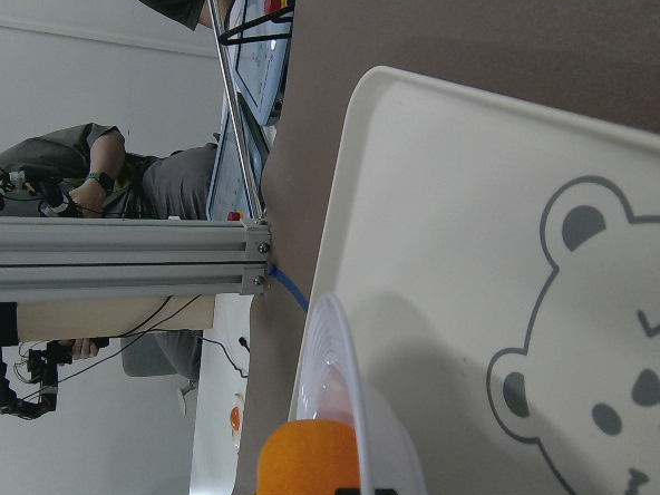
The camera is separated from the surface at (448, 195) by 24.2 cm.
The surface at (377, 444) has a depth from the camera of 19.3 cm.
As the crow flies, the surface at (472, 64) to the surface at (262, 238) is 27.4 cm.
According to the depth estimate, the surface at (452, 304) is 24.0 cm from the camera.
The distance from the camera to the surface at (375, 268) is 30.3 cm.
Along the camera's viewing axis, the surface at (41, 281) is 40.0 cm out.
